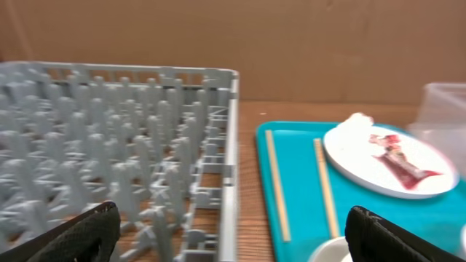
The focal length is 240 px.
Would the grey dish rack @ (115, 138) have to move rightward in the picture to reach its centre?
yes
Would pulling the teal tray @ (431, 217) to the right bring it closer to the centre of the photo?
no
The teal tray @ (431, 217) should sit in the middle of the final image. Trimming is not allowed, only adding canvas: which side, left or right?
right
